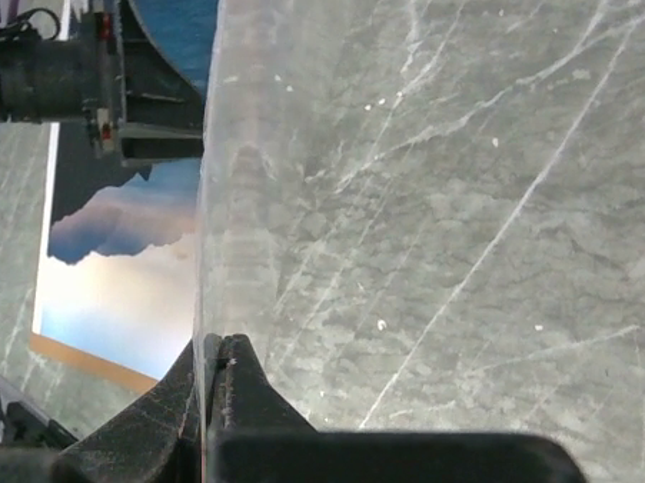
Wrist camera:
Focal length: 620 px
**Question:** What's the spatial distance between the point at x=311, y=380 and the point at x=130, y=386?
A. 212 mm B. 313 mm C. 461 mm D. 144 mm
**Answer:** A

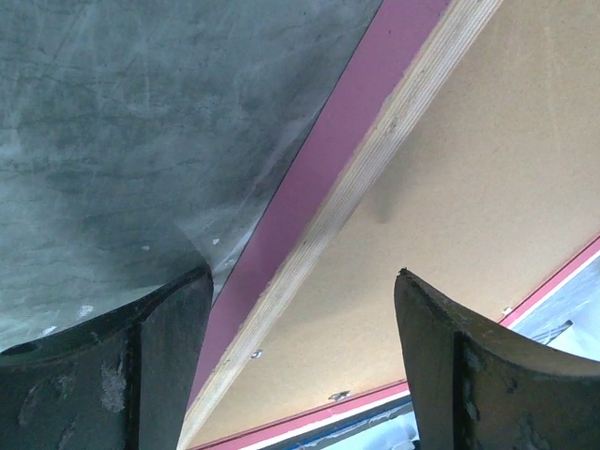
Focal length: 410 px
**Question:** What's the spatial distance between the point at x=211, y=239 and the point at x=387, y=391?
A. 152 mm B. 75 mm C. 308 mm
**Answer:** C

